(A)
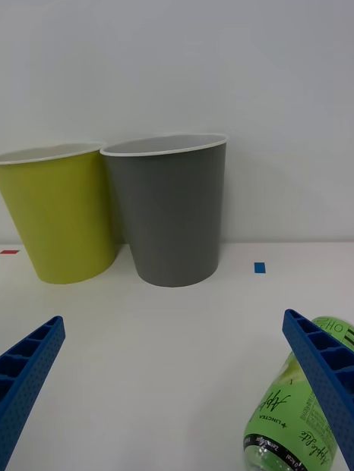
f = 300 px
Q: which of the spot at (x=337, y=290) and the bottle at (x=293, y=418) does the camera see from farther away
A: The spot at (x=337, y=290) is the more distant one.
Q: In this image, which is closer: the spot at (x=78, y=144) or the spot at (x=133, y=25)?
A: The spot at (x=133, y=25) is nearer the lens.
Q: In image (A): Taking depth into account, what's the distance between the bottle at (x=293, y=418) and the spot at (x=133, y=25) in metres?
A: Best guess: 0.602 m.
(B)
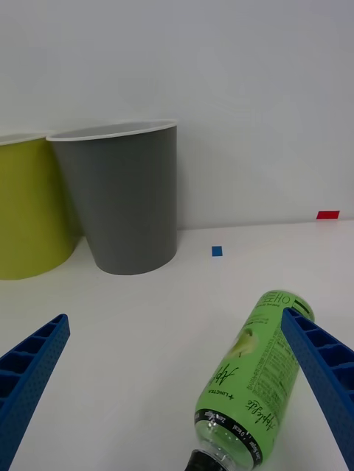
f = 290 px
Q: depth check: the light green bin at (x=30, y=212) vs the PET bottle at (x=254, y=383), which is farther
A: The light green bin is deeper.
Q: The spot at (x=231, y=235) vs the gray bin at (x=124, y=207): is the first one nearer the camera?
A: no
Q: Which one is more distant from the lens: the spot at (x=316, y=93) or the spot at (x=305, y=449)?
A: The spot at (x=316, y=93) is the farther one.
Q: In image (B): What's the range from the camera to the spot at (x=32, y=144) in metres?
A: Roughly 0.436 m.
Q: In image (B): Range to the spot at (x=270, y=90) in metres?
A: Looks like 0.519 m.
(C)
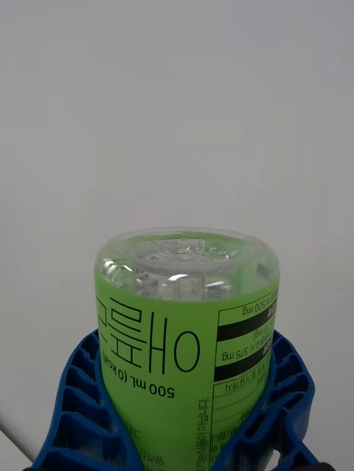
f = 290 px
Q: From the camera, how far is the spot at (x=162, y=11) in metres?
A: It's roughly 0.255 m from the lens.
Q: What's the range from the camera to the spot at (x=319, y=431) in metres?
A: Maybe 0.230 m.
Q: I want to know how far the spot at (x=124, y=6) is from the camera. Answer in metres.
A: I'd estimate 0.265 m.
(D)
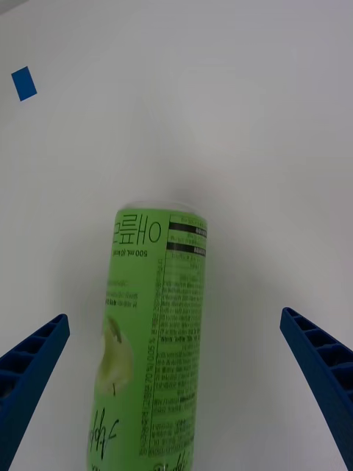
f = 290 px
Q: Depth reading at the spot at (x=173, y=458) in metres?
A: It's about 0.150 m away.
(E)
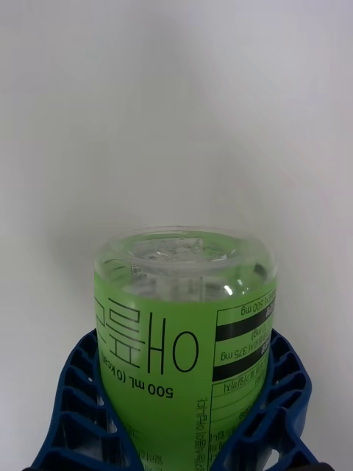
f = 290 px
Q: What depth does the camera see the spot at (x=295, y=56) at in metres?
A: I'd estimate 0.152 m.
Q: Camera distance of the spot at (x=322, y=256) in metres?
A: Roughly 0.161 m.
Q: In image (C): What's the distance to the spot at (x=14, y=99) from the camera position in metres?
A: The camera is 0.304 m from the spot at (x=14, y=99).
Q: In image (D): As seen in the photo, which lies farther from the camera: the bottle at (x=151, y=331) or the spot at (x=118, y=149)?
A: The spot at (x=118, y=149) is the more distant one.
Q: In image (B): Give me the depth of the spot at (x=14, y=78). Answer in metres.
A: The depth is 0.530 m.
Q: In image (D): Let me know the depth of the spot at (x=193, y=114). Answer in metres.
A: It's 0.258 m away.
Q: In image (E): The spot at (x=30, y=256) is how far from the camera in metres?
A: I'd estimate 0.174 m.
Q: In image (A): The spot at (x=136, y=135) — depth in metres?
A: Maybe 0.593 m.
